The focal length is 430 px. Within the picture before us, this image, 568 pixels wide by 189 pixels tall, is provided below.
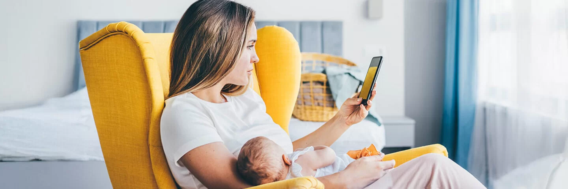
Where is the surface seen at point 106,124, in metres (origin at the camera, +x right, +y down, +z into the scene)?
(-0.46, 0.08, 1.11)

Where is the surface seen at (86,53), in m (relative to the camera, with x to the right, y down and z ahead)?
(-0.51, -0.11, 1.11)

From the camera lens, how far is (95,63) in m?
1.10

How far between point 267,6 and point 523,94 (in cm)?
194

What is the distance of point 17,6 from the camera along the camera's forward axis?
11.0ft

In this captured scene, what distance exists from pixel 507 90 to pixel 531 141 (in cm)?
43

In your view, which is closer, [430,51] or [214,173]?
[214,173]

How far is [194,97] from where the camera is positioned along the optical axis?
1082 millimetres

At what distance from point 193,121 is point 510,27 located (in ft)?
6.68

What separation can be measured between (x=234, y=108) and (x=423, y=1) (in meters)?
2.74

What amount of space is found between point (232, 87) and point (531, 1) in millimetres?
1676

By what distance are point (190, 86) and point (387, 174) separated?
0.54 meters

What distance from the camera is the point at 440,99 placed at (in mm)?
3607

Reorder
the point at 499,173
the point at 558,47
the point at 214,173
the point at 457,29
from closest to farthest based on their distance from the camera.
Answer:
the point at 214,173, the point at 558,47, the point at 499,173, the point at 457,29

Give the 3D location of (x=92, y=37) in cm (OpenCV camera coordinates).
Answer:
(-48, -14, 109)

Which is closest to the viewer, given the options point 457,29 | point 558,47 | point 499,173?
point 558,47

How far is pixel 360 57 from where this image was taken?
346 cm

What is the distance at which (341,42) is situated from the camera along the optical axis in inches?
133

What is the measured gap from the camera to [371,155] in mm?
1166

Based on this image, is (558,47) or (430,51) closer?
(558,47)

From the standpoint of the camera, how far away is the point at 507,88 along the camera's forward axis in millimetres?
2465

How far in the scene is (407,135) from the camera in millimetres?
3080
